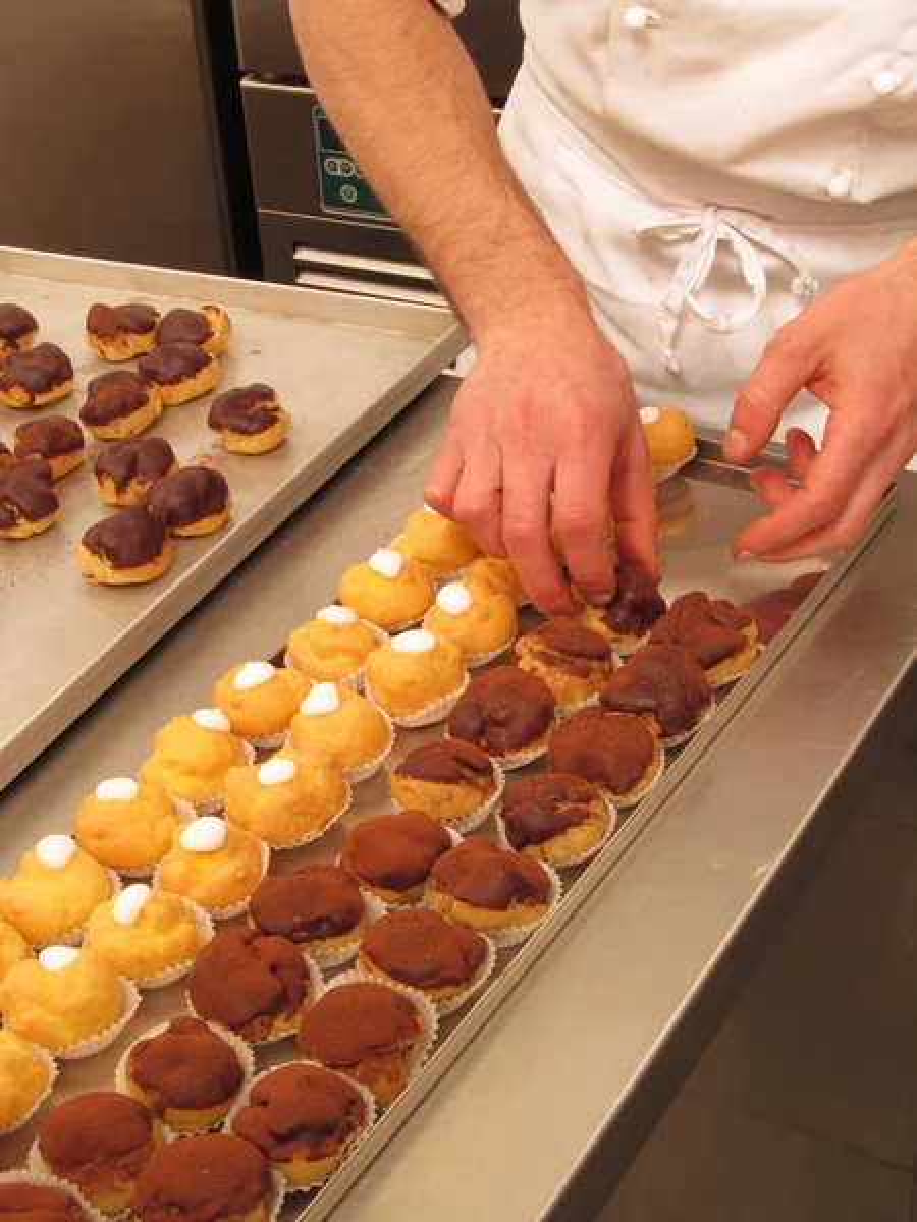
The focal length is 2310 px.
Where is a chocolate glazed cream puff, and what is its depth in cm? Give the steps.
Position in the image: (249, 420)
Endpoints: (210, 412), (288, 426)
Apparent size = √((288 - 210)² + (426 - 412)²) = 79 px
True size ≈ 4.1 cm
Distance from the camera = focal length · true size / apparent size = 2310 · 4.1 / 79 = 119.9 cm
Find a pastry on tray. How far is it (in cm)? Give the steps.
Position in the image: (125, 548)
Endpoints: (78, 563), (168, 536)
Apparent size = √((168 - 78)² + (563 - 536)²) = 94 px
True size ≈ 4.5 cm
Distance from the camera = focal length · true size / apparent size = 2310 · 4.5 / 94 = 110.6 cm
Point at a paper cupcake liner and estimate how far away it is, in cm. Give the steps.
Position in the image: (349, 1149)
Endpoints: (231, 1108), (371, 1129)
Apparent size = √((371 - 231)² + (1129 - 1108)²) = 142 px
True size ≈ 5.3 cm
Distance from the camera = focal length · true size / apparent size = 2310 · 5.3 / 142 = 86.2 cm
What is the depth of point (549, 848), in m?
0.95
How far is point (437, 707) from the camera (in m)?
1.04
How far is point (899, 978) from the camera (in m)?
1.13
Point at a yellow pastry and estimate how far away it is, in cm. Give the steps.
Position in the image: (286, 797)
Endpoints: (227, 807), (347, 787)
Apparent size = √((347 - 227)² + (807 - 787)²) = 122 px
True size ≈ 5.1 cm
Distance from the camera = focal length · true size / apparent size = 2310 · 5.1 / 122 = 96.6 cm
